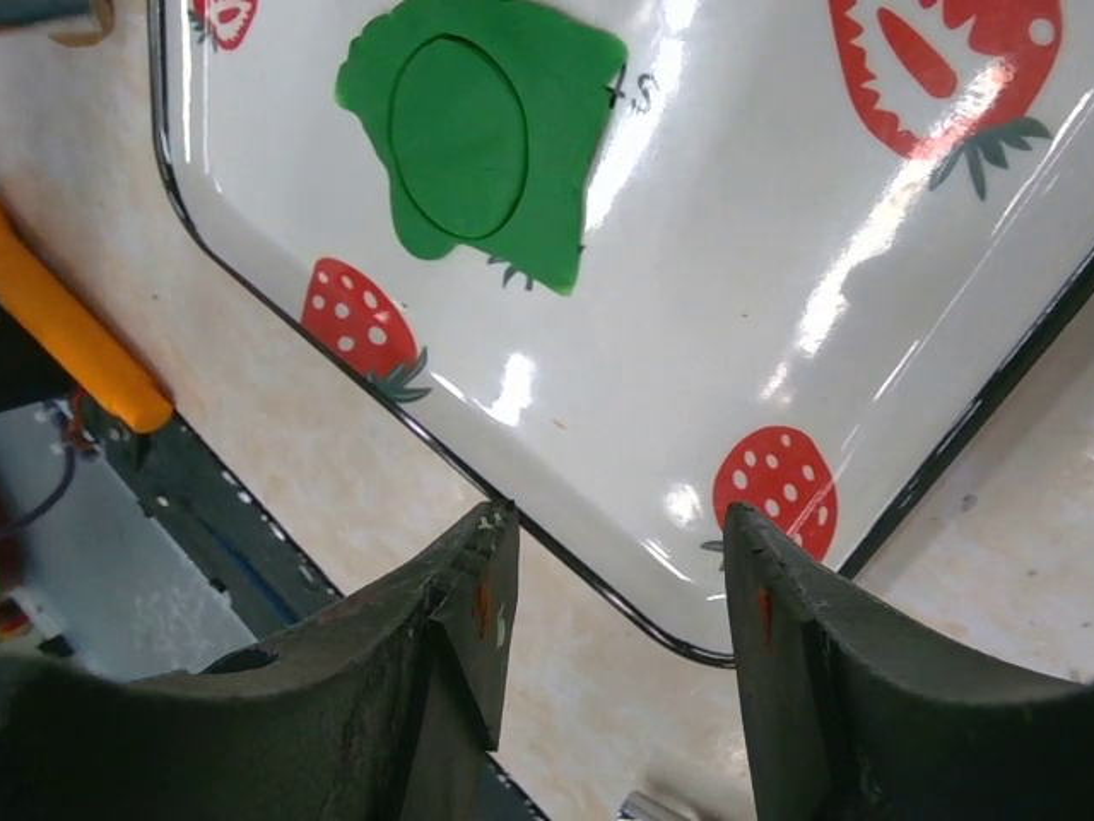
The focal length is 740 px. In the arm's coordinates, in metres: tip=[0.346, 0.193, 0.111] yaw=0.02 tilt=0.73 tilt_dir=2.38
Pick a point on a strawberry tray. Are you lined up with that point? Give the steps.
Strawberry tray: pixel (884, 175)
Where the gripper would land if lowered straight down: (787, 386)
Error right in the image: about 0.022 m
Error up in the image: about 0.063 m
Image right, in the arm's axes = (cos(yaw), sin(yaw)) = (cos(0.02), sin(0.02)) = (1.000, 0.020)
Image up, in the arm's axes = (-sin(yaw), cos(yaw)) = (-0.020, 1.000)
Move = error right * image right + error up * image up = 0.022 * (1.000, 0.020) + 0.063 * (-0.020, 1.000) = (0.021, 0.063) m
New position = tip + move = (0.346, 0.193) + (0.021, 0.063) = (0.367, 0.256) m
Distance to move = sqrt(0.021^2 + 0.063^2) = 0.066 m
Lined up (within 0.02 m)? 0.066 >= 0.02, so no
